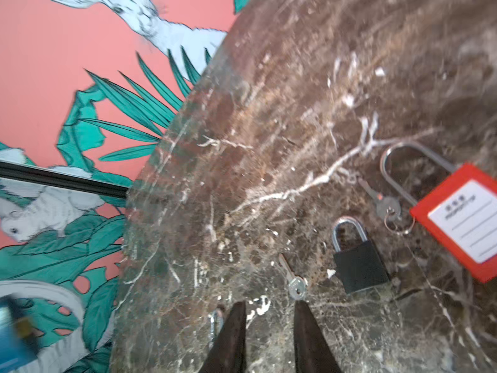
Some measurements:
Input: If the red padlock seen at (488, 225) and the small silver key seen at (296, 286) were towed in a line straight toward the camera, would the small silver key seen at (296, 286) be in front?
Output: no
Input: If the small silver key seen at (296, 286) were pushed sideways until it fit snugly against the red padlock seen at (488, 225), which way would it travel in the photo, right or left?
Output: right
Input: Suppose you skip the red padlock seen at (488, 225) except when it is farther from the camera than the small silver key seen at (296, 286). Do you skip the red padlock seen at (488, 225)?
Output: yes
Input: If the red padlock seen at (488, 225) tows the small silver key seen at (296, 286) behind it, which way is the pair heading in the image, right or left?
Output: right
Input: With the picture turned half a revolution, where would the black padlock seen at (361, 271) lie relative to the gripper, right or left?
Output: left
